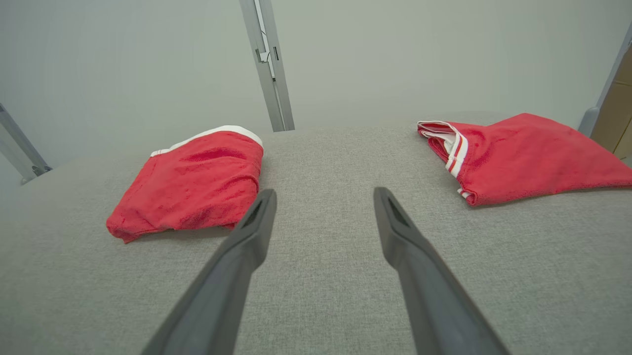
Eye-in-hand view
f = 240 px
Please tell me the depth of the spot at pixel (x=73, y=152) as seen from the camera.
Depth: 0.920 metres.
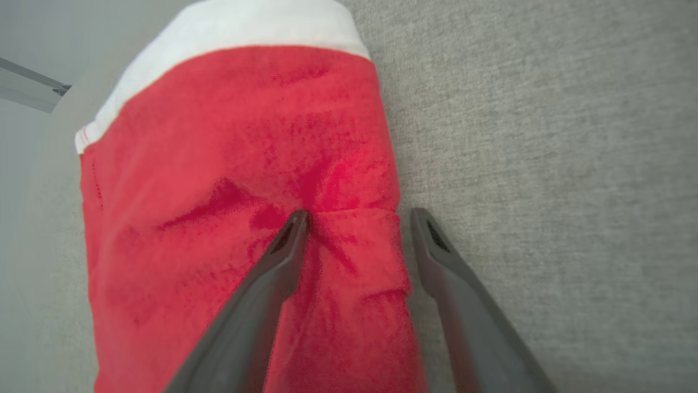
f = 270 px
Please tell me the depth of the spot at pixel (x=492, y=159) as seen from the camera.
Depth: 0.099 metres.
